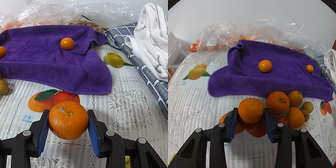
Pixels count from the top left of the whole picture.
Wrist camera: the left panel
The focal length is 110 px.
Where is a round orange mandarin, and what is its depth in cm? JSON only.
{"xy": [68, 120], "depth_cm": 9.3}
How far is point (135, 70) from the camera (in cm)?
21.2
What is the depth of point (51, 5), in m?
0.336
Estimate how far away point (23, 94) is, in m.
0.182
